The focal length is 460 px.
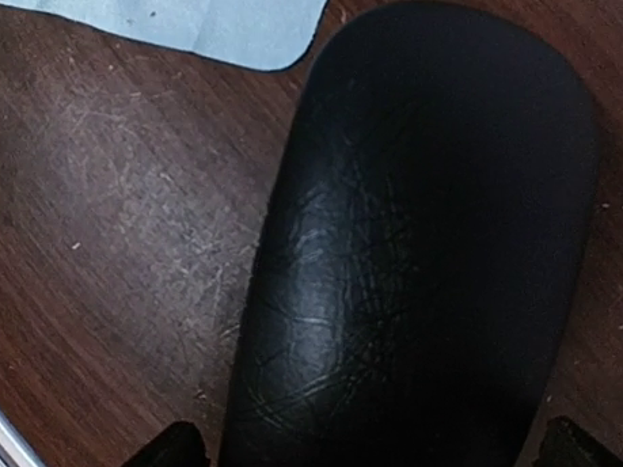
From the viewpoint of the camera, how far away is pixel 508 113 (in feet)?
0.238

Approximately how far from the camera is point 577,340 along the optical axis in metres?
0.105

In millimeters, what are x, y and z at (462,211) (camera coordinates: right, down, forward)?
(25, -4, 73)

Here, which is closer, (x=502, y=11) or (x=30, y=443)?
(x=502, y=11)

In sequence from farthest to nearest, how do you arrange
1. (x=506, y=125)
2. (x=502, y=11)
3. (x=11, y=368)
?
(x=11, y=368) → (x=502, y=11) → (x=506, y=125)

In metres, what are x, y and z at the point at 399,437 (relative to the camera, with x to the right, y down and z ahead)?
(0.015, 0.037, 0.077)

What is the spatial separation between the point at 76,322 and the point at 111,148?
0.166 feet

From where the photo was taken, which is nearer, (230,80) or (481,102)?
(481,102)

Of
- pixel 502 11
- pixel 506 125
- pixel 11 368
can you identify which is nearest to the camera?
pixel 506 125

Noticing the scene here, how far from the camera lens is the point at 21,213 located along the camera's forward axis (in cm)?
12.1

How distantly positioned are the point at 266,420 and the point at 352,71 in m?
0.063

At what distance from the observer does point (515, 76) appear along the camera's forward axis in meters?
0.073

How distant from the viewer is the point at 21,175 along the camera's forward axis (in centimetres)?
12.0

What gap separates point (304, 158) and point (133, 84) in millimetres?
65

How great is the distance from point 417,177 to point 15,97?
122 mm

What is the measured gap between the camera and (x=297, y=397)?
0.077 meters

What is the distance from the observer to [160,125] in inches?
4.42

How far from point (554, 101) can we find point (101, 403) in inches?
5.53

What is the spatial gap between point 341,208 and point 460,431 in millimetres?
46

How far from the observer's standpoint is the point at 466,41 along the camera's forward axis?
0.240 ft

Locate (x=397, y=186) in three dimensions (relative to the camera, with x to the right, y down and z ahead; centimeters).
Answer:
(1.4, -0.8, 7.3)

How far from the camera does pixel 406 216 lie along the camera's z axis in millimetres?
73
